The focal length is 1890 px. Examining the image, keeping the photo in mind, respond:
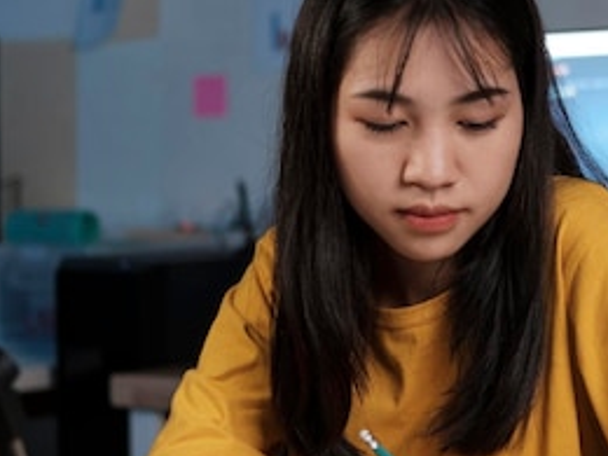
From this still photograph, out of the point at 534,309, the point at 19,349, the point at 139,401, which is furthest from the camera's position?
the point at 19,349

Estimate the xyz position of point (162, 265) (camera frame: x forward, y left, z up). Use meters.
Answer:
(2.88, 0.22, -0.06)

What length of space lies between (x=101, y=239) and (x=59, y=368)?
1.67 ft

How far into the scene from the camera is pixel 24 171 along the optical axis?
3633mm

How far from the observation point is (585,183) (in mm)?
1436

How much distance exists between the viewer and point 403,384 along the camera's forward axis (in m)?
1.41

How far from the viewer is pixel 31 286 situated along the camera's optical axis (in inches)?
132

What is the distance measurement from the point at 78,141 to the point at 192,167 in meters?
0.28

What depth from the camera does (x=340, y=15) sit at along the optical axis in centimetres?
135

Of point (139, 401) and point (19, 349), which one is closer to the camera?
point (139, 401)

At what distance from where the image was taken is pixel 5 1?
3662 millimetres

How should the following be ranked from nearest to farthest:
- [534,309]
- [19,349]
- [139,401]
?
1. [534,309]
2. [139,401]
3. [19,349]

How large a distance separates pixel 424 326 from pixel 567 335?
11 centimetres

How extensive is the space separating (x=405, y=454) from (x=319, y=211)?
0.19m

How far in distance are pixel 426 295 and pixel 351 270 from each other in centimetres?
6

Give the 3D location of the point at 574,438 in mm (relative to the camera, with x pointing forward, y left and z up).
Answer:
(1370, -197, -153)

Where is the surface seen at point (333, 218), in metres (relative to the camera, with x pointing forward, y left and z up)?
(1.40, -0.02, 0.01)

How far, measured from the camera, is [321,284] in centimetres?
140

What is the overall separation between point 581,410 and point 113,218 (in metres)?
2.20

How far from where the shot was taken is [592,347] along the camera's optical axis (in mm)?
1329

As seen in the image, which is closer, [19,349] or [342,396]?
[342,396]

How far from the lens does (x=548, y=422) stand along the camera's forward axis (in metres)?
1.37

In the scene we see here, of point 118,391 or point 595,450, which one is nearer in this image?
point 595,450
